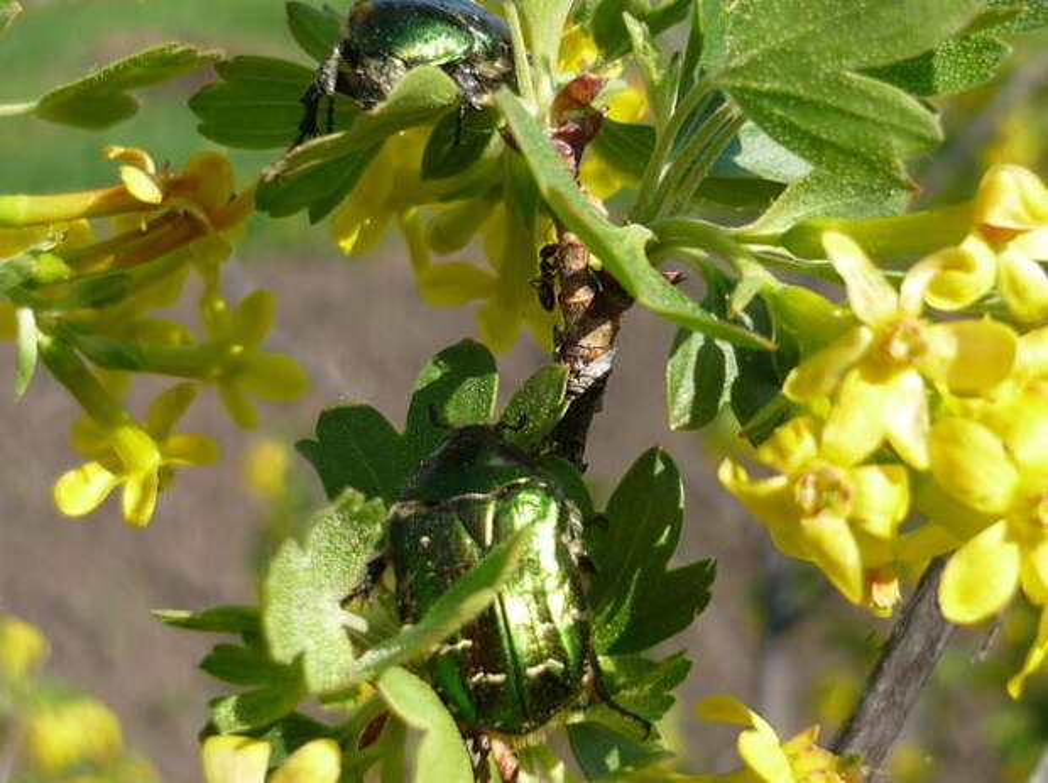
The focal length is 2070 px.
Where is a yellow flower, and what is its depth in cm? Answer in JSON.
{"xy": [893, 362], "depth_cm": 11.0}
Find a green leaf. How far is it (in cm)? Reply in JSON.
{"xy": [611, 235], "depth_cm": 11.2}
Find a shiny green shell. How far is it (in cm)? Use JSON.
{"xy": [524, 609], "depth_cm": 11.8}
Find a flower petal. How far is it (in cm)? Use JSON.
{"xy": [981, 577], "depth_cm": 11.2}
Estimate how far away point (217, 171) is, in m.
0.142
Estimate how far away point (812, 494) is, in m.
0.109
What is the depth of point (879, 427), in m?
0.109
